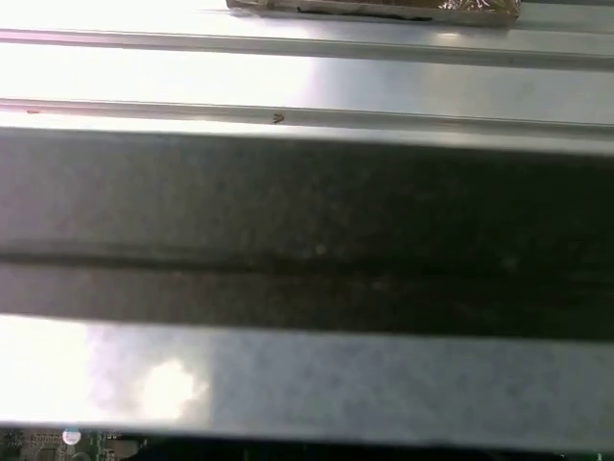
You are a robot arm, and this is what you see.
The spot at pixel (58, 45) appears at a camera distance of 20.7 cm.
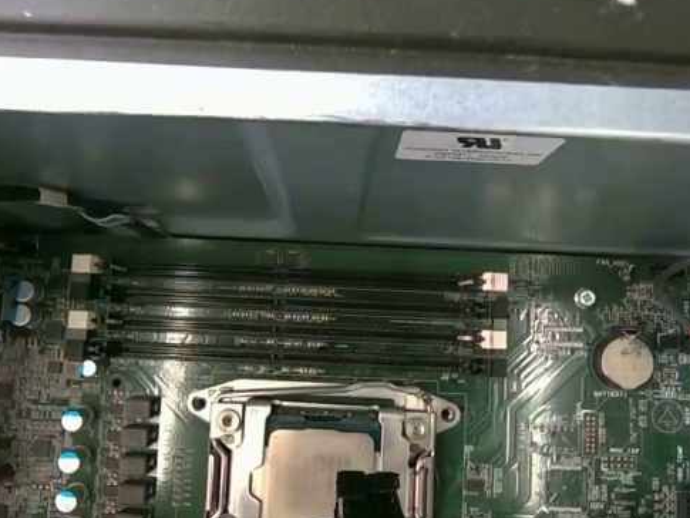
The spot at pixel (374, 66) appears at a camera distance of 7.2 cm.
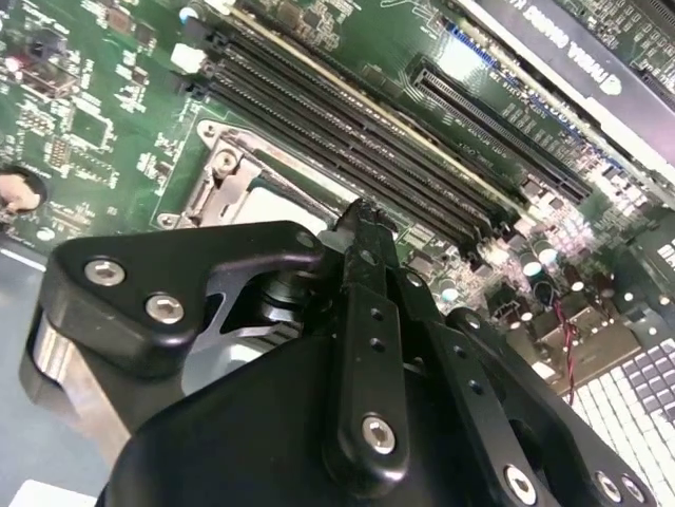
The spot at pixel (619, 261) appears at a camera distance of 20.2 cm.
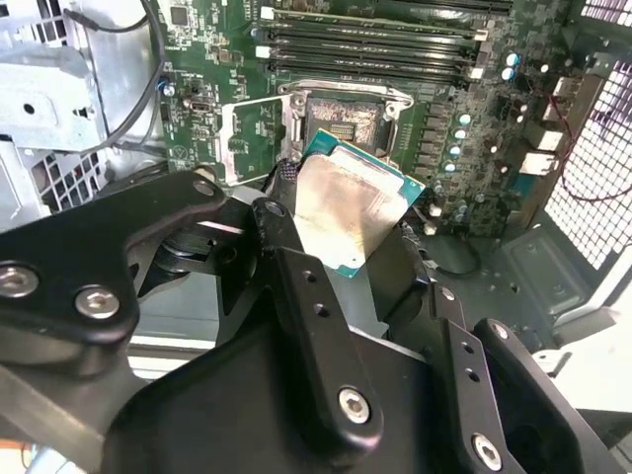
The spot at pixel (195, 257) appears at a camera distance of 10.3 cm.
